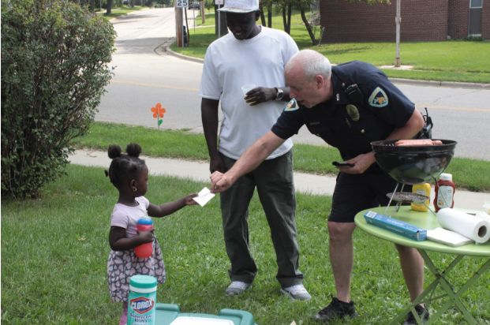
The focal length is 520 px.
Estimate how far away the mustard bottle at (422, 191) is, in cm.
304.9
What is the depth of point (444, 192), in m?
2.932
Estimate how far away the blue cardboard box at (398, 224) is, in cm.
260.4
